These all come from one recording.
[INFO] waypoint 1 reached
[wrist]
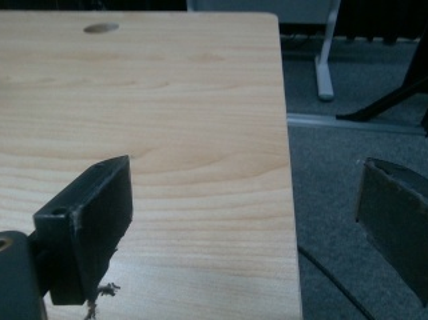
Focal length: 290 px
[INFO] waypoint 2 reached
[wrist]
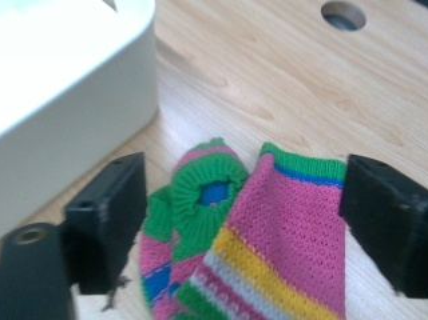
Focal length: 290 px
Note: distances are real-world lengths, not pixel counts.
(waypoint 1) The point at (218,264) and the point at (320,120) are 142.3 centimetres apart.
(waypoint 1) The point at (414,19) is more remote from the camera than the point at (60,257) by 197.7 centimetres.
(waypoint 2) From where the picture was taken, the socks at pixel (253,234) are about 15.0 centimetres away.
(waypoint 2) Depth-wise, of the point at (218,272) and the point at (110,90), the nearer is the point at (218,272).
